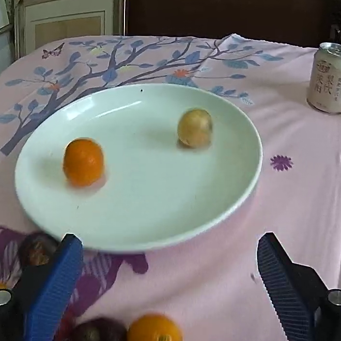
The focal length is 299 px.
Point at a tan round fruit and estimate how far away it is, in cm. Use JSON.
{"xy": [194, 127], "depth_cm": 32.4}
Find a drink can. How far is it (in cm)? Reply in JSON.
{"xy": [329, 78], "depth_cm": 35.3}
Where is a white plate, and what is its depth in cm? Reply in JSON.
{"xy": [218, 199], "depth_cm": 26.7}
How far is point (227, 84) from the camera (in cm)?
45.5
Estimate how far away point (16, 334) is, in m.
0.06
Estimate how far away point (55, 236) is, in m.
0.22
